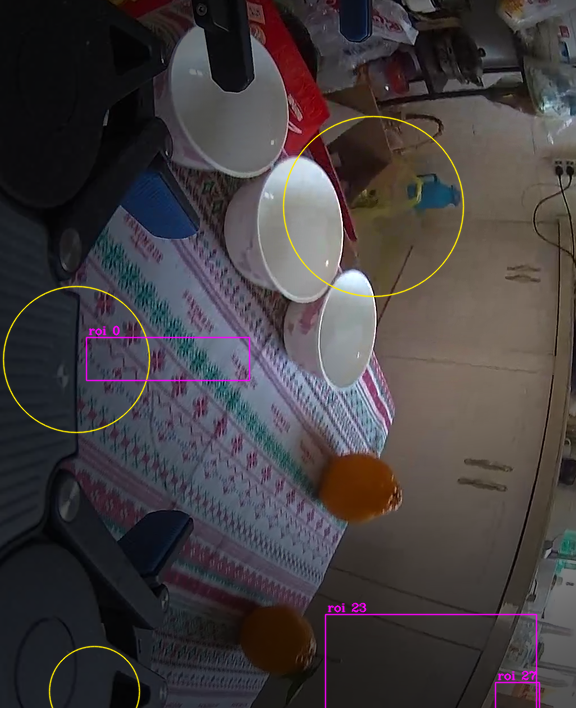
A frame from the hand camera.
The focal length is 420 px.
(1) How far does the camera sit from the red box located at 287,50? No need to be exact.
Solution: 554 millimeters
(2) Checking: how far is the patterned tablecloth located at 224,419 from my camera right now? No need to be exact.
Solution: 338 millimeters
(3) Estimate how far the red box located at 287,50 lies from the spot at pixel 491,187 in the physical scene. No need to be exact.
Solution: 1368 millimeters
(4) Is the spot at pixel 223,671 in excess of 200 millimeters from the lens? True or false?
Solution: True
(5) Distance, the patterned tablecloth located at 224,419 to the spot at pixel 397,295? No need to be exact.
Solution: 1441 millimeters
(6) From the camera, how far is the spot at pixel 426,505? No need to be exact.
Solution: 1060 millimeters
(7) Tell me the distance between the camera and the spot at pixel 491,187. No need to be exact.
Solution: 1580 millimeters
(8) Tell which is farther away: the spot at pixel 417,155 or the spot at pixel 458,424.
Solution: The spot at pixel 417,155
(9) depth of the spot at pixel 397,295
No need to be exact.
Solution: 1660 millimeters
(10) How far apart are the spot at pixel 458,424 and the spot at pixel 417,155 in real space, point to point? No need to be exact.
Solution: 1154 millimeters
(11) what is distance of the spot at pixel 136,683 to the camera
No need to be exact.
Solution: 66 millimeters
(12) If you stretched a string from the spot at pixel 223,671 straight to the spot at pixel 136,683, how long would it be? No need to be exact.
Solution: 406 millimeters
